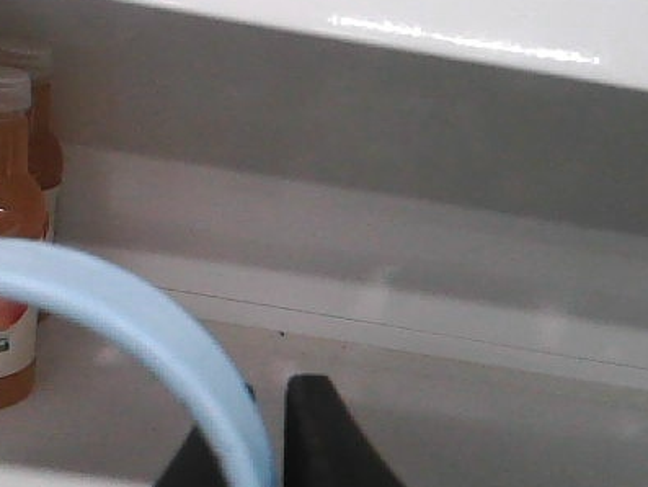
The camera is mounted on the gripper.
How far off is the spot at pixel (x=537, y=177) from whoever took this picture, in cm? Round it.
The camera is 59 cm from the spot at pixel (x=537, y=177).
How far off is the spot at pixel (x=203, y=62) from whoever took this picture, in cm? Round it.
The camera is 54 cm from the spot at pixel (x=203, y=62).
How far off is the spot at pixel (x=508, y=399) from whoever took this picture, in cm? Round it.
The camera is 62 cm from the spot at pixel (x=508, y=399).
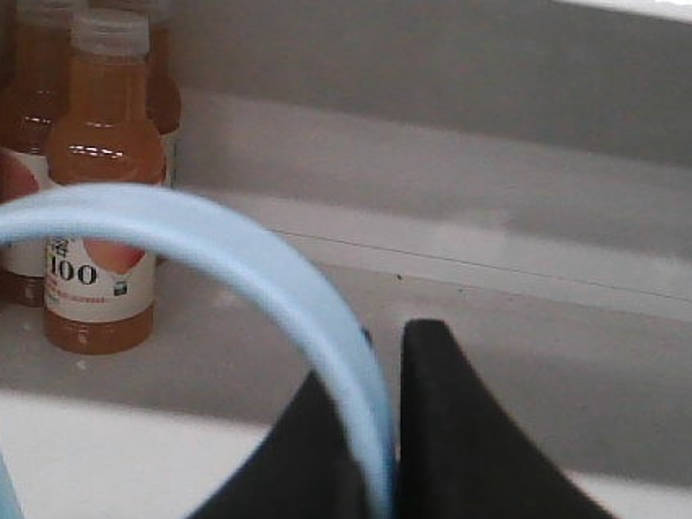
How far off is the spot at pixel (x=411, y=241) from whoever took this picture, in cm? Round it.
The camera is 63 cm from the spot at pixel (x=411, y=241).
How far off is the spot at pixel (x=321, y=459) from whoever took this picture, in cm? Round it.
The camera is 8 cm from the spot at pixel (x=321, y=459).
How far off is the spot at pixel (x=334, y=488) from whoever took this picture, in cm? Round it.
The camera is 8 cm from the spot at pixel (x=334, y=488).
